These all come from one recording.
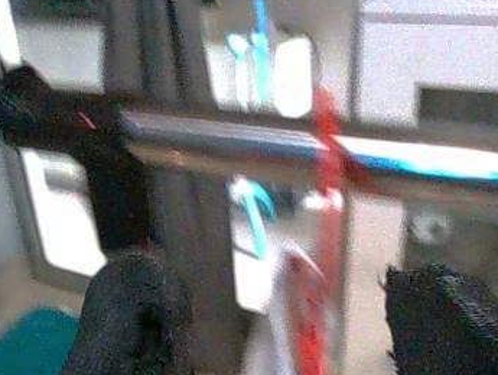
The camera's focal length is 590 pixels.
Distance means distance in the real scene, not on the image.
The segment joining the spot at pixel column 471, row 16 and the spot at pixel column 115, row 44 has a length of 23 inches.
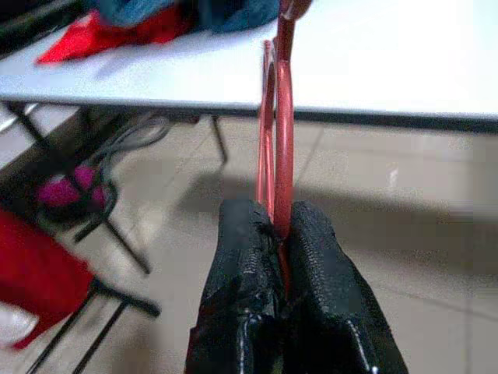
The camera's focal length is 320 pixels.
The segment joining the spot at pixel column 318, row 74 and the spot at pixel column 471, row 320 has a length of 30 inches.
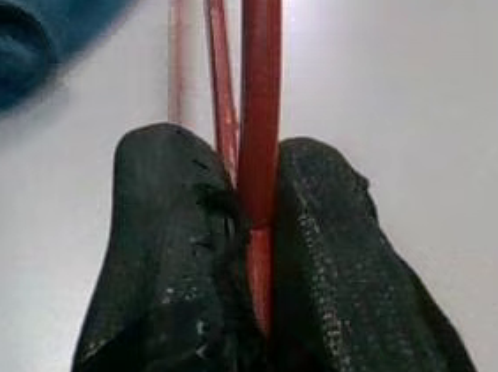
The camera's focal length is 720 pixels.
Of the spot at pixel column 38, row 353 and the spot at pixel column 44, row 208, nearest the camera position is the spot at pixel column 38, row 353.
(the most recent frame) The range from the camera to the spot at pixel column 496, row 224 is 9 inches.
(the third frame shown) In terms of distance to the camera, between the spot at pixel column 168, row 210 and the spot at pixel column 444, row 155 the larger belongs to the spot at pixel column 444, row 155.
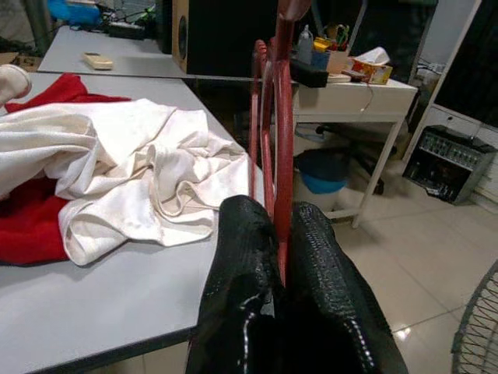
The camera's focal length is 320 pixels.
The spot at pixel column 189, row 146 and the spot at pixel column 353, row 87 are 33 inches apart.
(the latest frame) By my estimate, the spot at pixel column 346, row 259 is 3 inches from the camera.
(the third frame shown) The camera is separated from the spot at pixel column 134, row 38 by 15 inches.
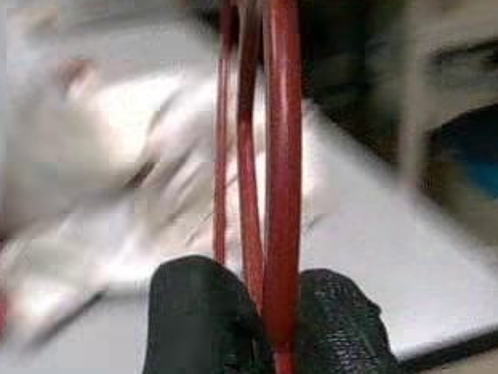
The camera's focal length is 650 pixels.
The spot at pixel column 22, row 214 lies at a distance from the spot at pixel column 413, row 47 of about 33 inches.
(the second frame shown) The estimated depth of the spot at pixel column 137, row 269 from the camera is 42 inches.
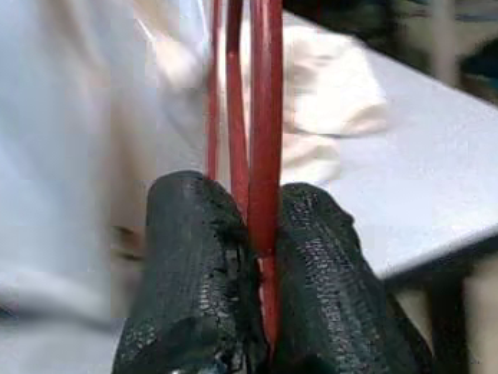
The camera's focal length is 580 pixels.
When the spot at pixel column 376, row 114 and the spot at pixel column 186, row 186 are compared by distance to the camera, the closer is the spot at pixel column 186, row 186.
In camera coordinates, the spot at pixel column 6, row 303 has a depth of 11 inches.
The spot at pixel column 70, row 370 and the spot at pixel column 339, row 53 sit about 13 inches from each other.
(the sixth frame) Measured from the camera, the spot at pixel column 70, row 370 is 10 inches away.
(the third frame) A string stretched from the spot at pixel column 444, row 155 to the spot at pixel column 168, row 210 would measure 8 inches.
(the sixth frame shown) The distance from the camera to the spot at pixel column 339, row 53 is 19 inches.
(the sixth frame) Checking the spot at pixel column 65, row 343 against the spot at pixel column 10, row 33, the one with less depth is the spot at pixel column 10, row 33.
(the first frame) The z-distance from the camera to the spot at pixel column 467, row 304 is 3 inches.
